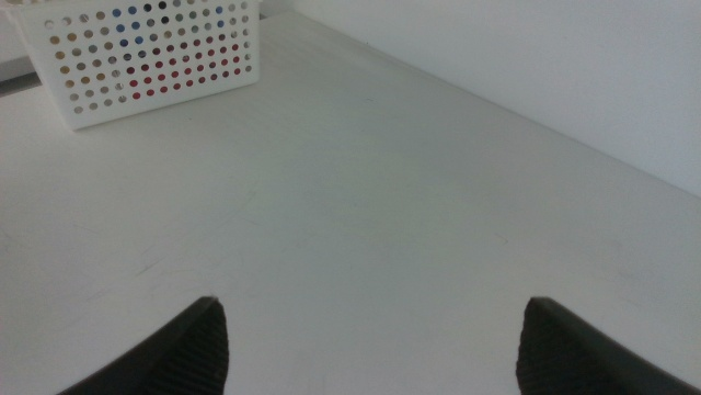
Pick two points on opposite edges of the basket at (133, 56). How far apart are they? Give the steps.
True size ≈ 25.6 cm
Edges: (33, 64), (259, 64)
Apparent size = 259 − 33 = 226 px
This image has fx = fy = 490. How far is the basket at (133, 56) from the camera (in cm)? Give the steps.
Depth = focal length × true size ÷ apparent size = 490 × 25.6 ÷ 226 = 55.5 cm
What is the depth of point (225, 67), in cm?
62.7
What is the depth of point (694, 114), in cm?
49.5
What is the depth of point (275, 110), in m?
0.62
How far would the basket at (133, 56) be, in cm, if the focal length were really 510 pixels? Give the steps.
Depth = focal length × true size ÷ apparent size = 510 × 25.6 ÷ 226 = 57.8 cm
